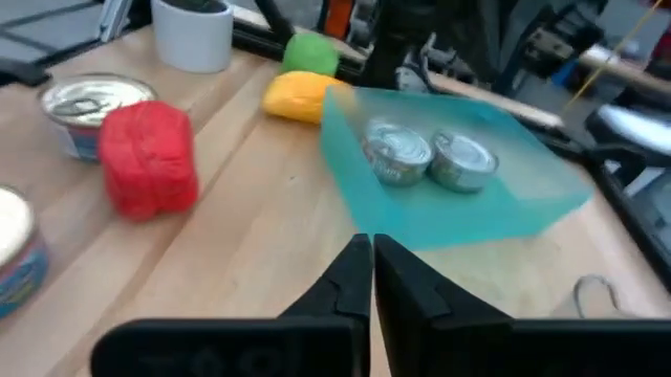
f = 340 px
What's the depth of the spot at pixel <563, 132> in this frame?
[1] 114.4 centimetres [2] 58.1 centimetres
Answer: 2
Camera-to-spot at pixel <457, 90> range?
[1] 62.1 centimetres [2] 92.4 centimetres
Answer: 1
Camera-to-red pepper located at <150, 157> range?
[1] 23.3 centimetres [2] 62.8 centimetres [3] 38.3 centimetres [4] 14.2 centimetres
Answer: 1
